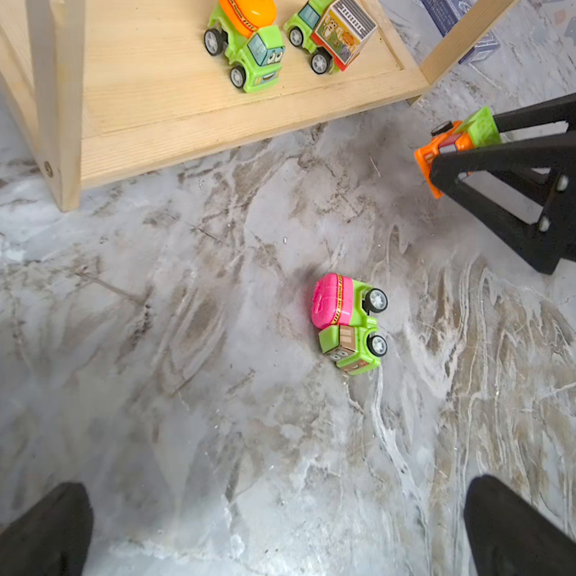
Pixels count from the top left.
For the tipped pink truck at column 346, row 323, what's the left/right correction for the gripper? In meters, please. Right by 0.038 m.
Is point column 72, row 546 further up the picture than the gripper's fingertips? No.
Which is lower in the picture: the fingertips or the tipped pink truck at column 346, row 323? The fingertips.
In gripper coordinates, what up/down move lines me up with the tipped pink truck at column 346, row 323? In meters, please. Down by 0.029 m.
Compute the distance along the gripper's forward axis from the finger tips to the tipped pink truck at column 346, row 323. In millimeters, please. Approx. 115 mm.
